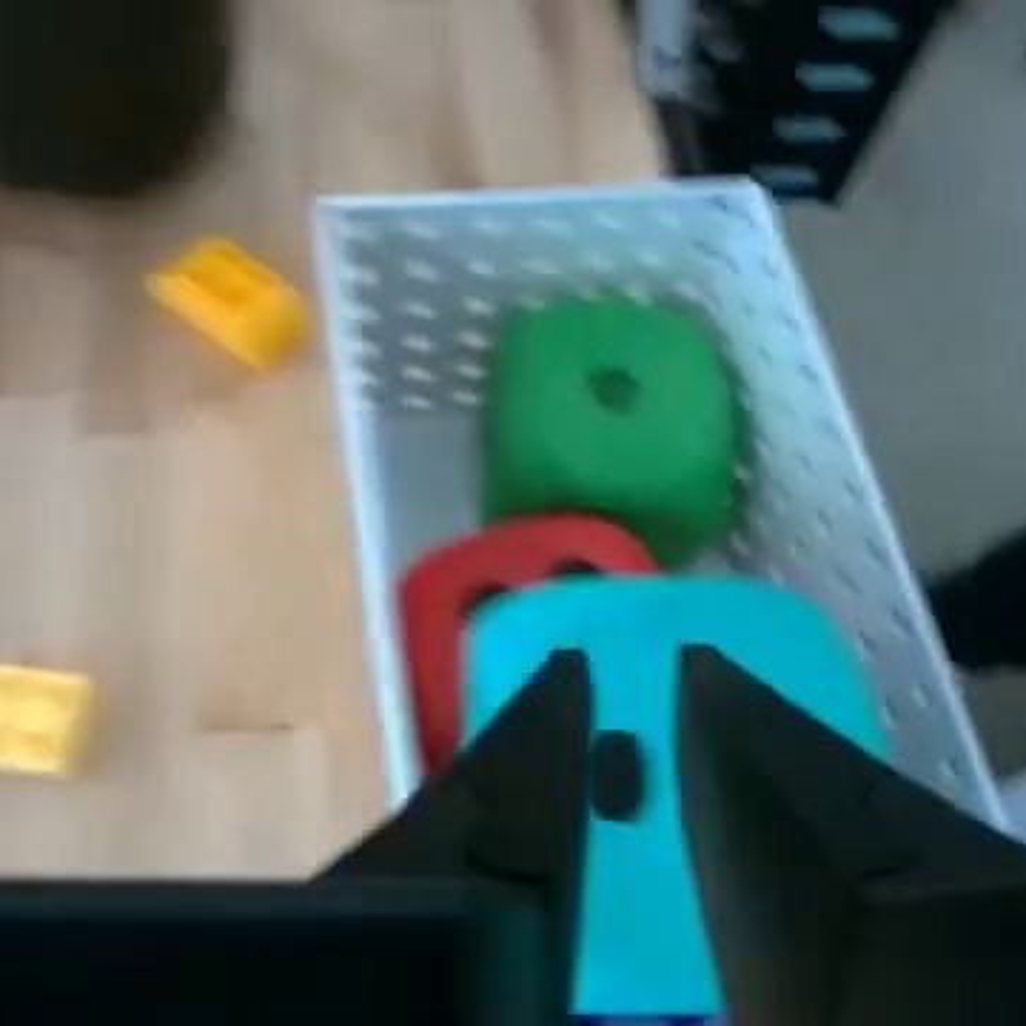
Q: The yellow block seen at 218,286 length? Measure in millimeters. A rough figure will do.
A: 58mm
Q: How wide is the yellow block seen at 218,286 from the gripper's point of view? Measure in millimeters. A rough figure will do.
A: 36mm
